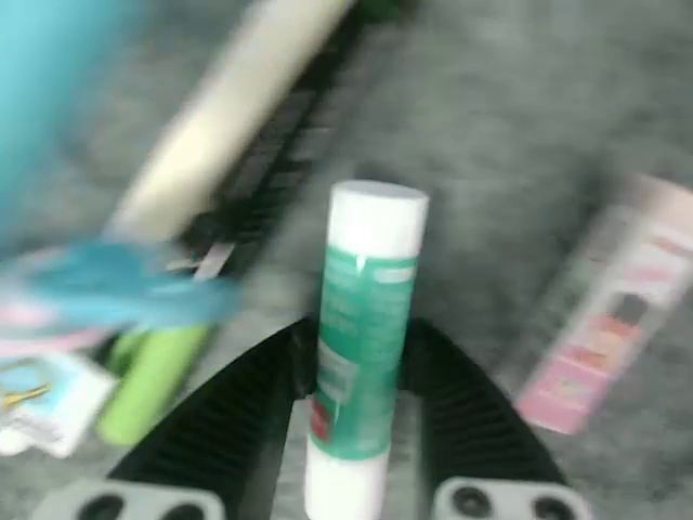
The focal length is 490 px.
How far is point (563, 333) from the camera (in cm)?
10.1
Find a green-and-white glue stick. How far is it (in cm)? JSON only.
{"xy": [369, 261], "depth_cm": 9.8}
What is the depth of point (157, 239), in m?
0.11
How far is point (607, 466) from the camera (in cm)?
13.3
